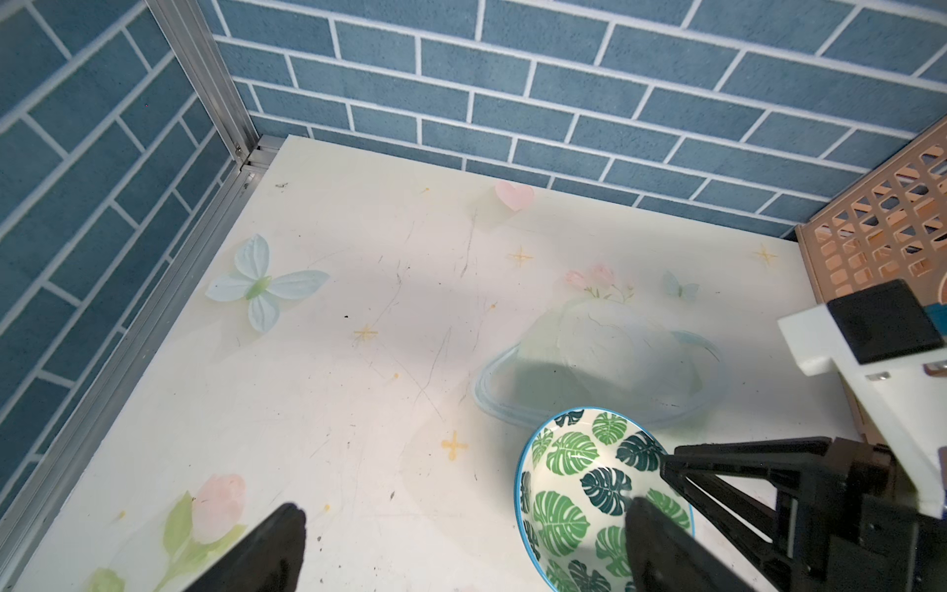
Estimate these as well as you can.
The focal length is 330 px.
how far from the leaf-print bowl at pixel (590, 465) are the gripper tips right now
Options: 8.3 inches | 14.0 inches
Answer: 8.3 inches
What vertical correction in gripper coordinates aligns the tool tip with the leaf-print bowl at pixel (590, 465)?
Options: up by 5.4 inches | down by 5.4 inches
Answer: down by 5.4 inches
